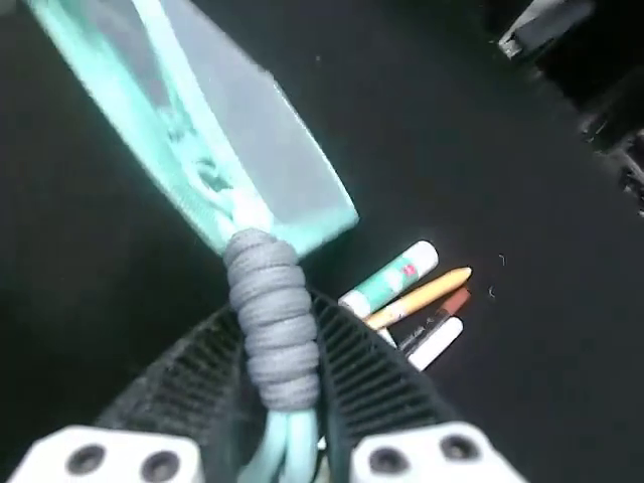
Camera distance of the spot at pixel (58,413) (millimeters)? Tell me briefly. Looks like 250 mm.
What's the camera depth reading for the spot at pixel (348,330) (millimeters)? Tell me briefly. Roughly 110 mm from the viewpoint.
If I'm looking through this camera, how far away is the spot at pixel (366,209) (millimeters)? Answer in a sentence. I'd estimate 351 mm.
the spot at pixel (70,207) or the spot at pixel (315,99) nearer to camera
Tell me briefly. the spot at pixel (70,207)
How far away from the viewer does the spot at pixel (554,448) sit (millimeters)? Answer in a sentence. Its depth is about 328 mm.
